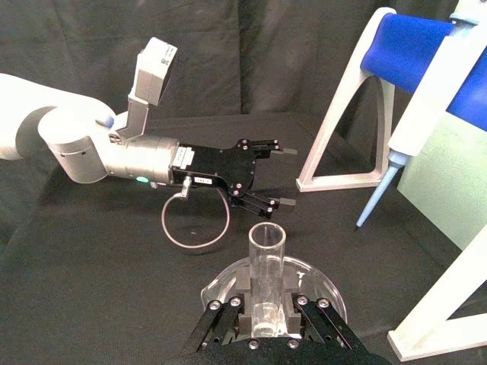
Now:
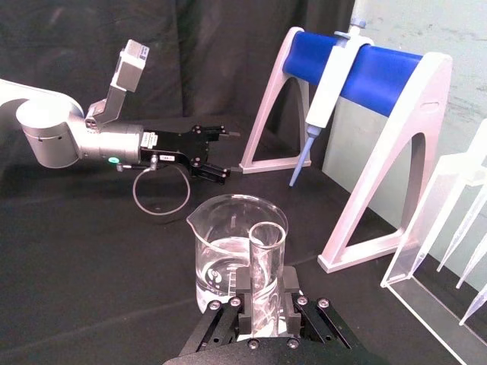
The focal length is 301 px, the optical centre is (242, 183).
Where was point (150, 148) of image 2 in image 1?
[183, 169]
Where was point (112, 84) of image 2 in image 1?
[130, 96]
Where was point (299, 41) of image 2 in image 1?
[388, 27]
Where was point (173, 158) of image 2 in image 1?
[210, 181]
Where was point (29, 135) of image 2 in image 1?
[51, 149]
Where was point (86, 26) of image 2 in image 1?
[141, 17]
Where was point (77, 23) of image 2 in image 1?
[132, 14]
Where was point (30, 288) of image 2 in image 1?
[39, 325]
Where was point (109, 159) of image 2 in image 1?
[138, 178]
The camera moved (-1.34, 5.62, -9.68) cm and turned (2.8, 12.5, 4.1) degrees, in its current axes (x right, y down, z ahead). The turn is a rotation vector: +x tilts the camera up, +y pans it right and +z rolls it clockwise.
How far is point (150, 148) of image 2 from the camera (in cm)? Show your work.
In image 1: (183, 169)
Lens distortion: small
With the camera's turn undone = (183, 169) rotated by (-2.8, -12.5, -4.1) degrees = (110, 190)
Disparity in y = 190 - 148 = 42 px
Pixels from centre = 190 - 183 = 7 px
Depth = (focal length · move down - pixels from centre · move ahead) / disparity = (301 · 5.62 - 7 · (-9.68)) / 42 = (1691.62 - (-67.76)) / 42 = 1759.38 / 42 = 41.9 cm
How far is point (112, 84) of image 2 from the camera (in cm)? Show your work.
In image 1: (130, 96)
Lens distortion: small
With the camera's turn undone = (130, 96) rotated by (-2.8, -12.5, -4.1) degrees = (43, 114)
Disparity in x = 43 - 112 = -69 px
Pixels from centre = 43 - 242 = -199 px
Depth = (focal length · move right - pixels from centre · move ahead) / disparity = (301 · (-1.34) - (-199) · (-9.68)) / (-69) = (-403.34 - 1926.32) / (-69) = -2329.66 / (-69) = 33.8 cm
